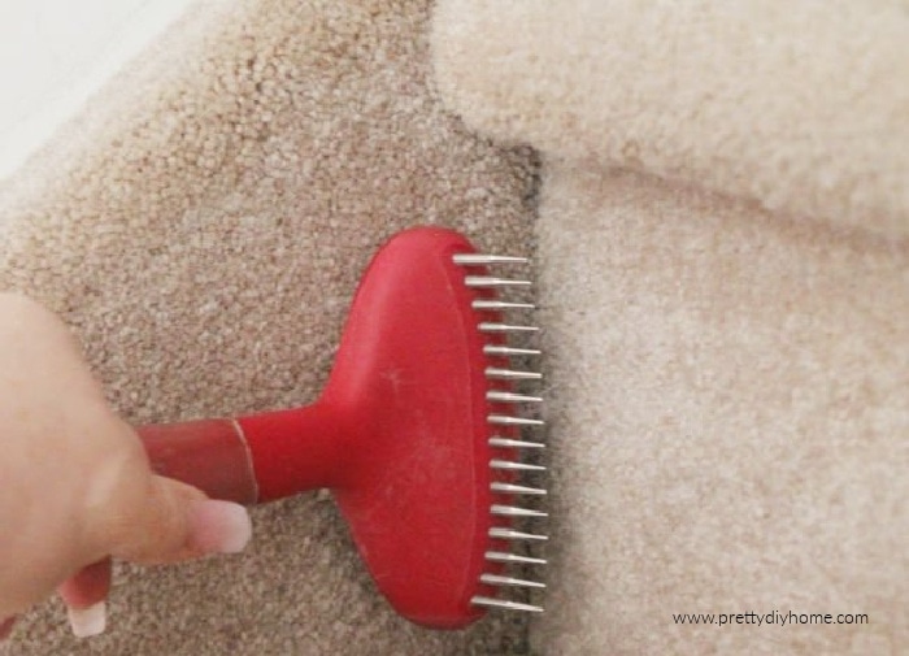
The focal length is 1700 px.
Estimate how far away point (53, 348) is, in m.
0.352
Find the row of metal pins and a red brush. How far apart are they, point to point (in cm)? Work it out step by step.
Row of metal pins: at (508, 422), depth ≈ 44.0 cm
Red brush: at (398, 434), depth ≈ 43.6 cm
Difference across the image ≈ 2.9 cm
Depth difference = 44.0 - 43.6 = 0.4 cm
Straight-line distance = √(difference across the image² + depth difference²) = √(2.9² + 0.4²) = 2.9 cm
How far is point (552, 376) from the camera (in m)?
0.462
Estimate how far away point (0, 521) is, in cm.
33.1
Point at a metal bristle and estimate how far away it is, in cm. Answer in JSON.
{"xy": [486, 259], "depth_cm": 43.9}
